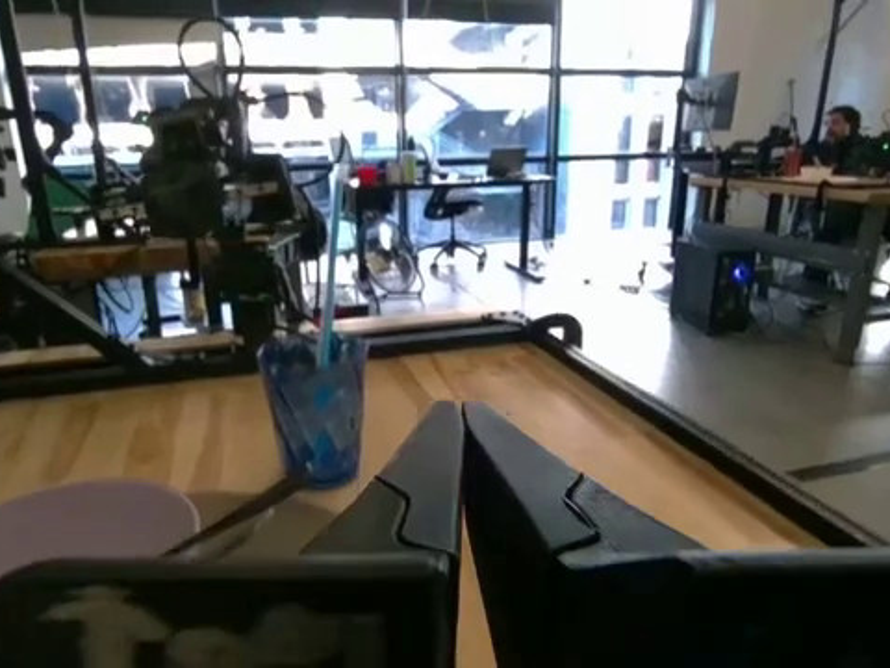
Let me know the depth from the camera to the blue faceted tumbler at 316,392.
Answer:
46.1 cm
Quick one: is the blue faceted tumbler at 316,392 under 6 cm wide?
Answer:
No
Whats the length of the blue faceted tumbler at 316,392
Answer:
12.0 cm
